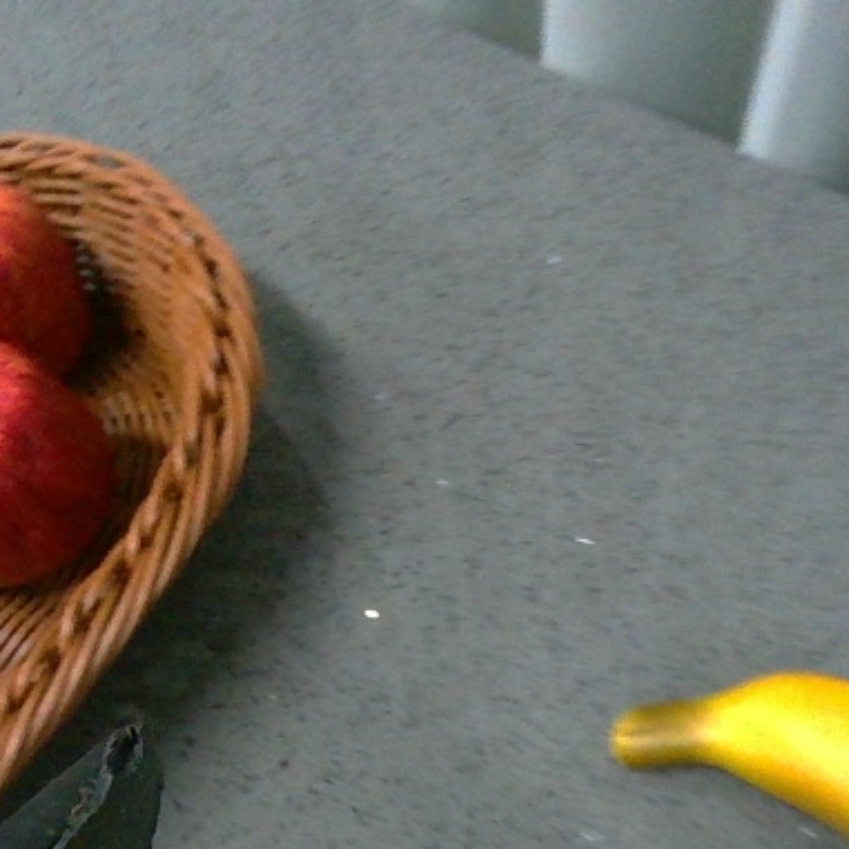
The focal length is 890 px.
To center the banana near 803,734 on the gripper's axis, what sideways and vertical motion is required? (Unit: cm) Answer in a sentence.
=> The in-plane displacement from the gripper axis to the banana near 803,734 amounts to 8.9 centimetres right and 8.4 centimetres down.
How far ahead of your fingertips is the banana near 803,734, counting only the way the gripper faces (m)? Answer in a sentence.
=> Projected onto the approach axis, the distance from the fingertips to the banana near 803,734 comes to 0.094 metres.
